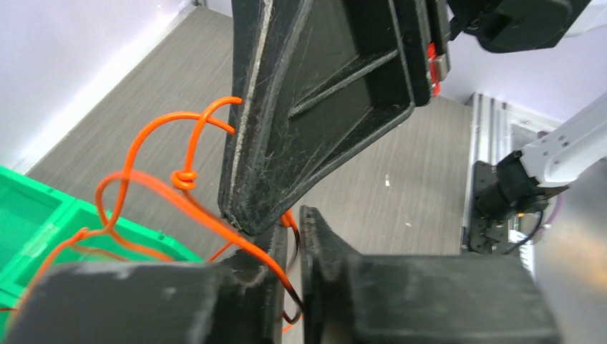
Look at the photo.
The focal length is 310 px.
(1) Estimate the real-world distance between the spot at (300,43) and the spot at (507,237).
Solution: 59.7 cm
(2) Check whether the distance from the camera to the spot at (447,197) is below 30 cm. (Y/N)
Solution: N
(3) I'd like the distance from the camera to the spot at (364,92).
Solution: 11.9 cm
